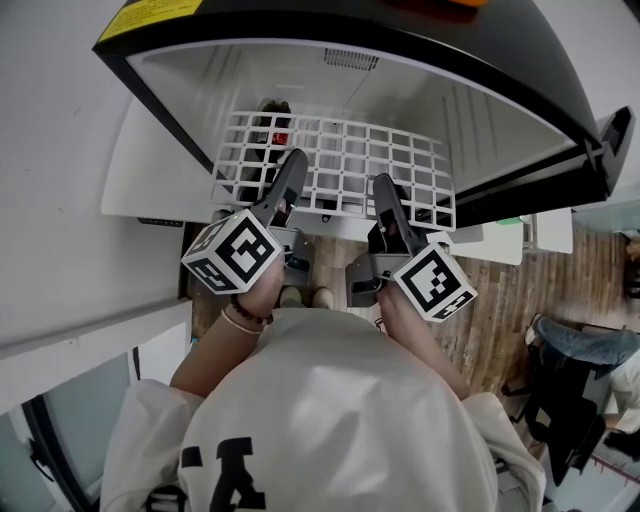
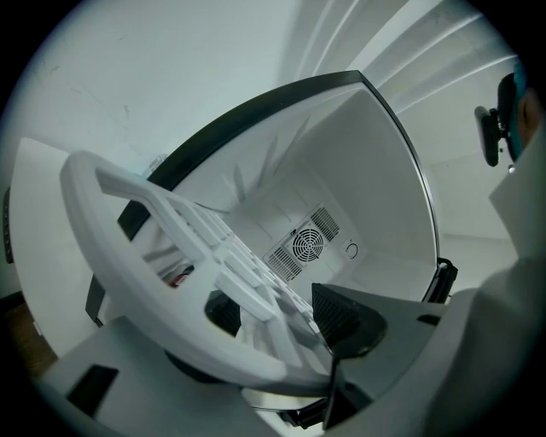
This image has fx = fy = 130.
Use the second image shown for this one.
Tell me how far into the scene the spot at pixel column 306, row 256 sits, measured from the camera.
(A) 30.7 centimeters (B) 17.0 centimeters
(A) 30.7 centimeters
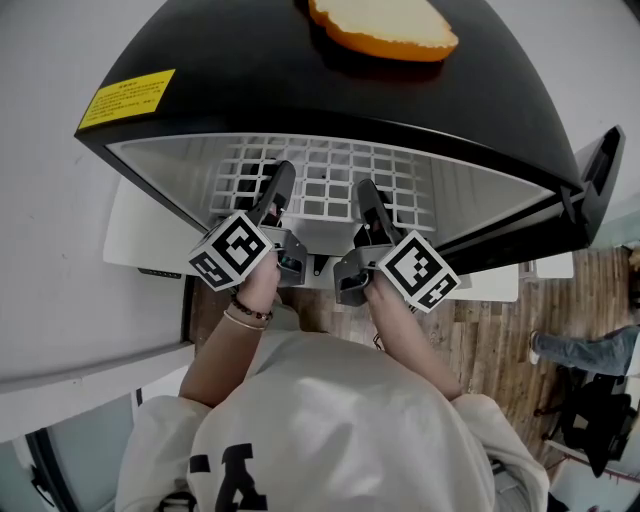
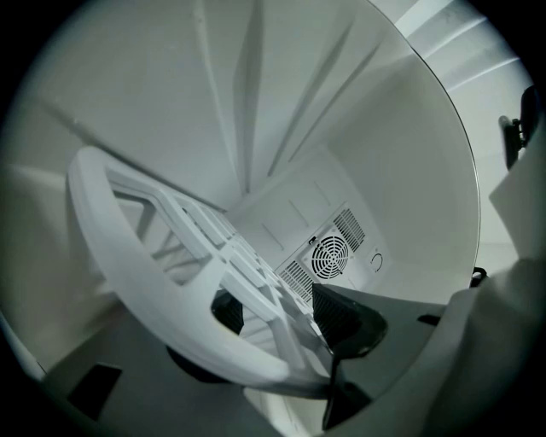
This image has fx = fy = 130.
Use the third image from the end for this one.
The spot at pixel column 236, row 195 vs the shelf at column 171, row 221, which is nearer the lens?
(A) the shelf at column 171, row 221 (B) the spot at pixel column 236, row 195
(A) the shelf at column 171, row 221
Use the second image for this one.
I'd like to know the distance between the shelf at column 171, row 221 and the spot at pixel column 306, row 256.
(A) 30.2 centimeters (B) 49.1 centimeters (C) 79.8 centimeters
(A) 30.2 centimeters
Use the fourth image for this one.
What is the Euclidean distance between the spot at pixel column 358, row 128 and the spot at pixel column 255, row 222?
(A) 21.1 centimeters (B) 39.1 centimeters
(A) 21.1 centimeters
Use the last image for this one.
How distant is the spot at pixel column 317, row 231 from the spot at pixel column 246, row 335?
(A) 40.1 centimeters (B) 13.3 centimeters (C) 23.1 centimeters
(C) 23.1 centimeters
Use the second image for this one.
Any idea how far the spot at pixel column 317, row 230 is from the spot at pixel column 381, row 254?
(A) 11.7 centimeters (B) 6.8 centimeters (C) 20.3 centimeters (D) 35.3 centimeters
(C) 20.3 centimeters
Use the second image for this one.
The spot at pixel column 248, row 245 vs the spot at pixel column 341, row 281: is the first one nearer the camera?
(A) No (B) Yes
(B) Yes
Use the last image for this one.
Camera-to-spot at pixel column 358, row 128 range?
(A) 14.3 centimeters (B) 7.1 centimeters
(A) 14.3 centimeters
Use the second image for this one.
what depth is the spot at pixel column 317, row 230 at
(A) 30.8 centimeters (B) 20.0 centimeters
(A) 30.8 centimeters
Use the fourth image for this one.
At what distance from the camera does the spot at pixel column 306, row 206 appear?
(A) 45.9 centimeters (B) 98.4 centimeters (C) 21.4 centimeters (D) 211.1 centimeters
(C) 21.4 centimeters
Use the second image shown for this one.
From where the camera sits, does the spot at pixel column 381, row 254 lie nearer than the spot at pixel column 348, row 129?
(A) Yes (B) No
(B) No
